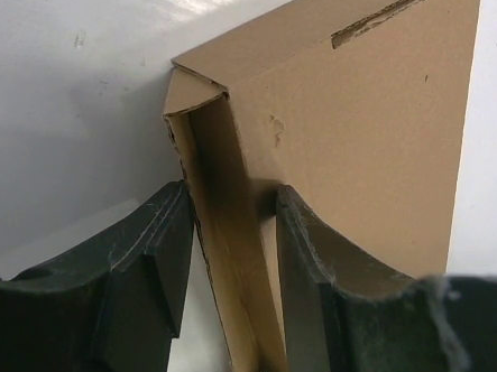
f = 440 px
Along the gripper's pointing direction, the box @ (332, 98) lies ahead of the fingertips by 0.022 meters.
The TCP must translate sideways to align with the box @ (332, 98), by 0.033 meters right.
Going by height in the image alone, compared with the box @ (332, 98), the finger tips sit lower.
